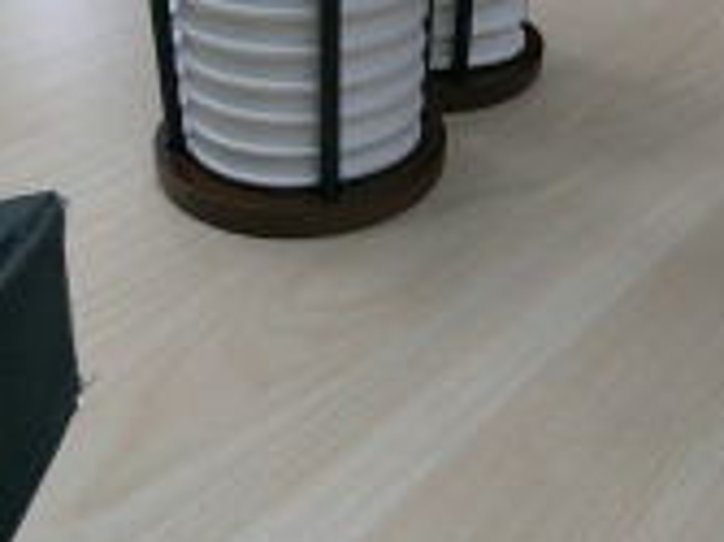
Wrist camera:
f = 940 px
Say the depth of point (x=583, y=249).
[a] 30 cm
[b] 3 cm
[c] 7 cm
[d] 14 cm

a

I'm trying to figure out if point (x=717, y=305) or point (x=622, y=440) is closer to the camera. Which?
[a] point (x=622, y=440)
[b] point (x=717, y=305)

a

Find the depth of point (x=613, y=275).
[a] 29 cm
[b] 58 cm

a

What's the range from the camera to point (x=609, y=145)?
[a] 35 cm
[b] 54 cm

a

